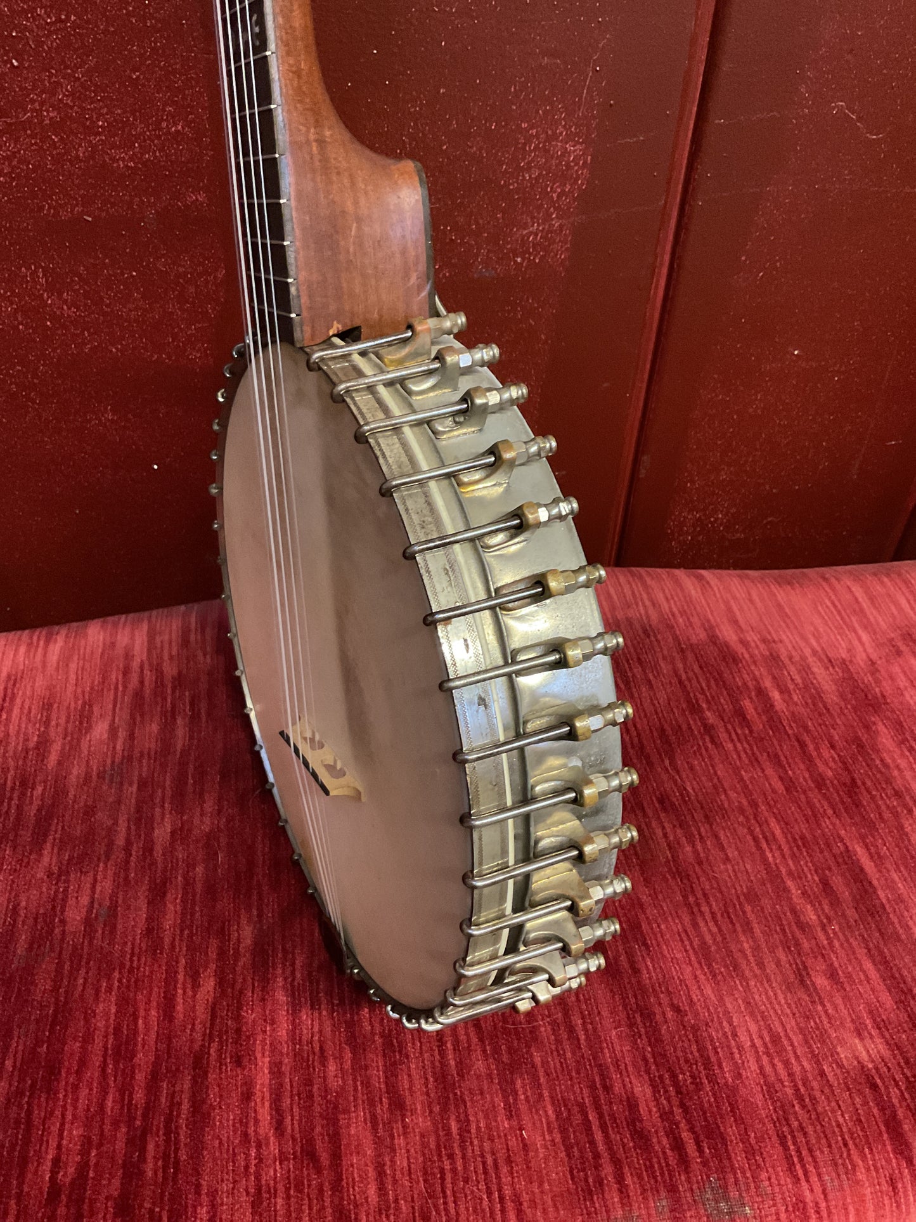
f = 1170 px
Q1. What is the true length of the drum head at (345, 677), not its size in pixels?
A1. Approximately 11.2 in

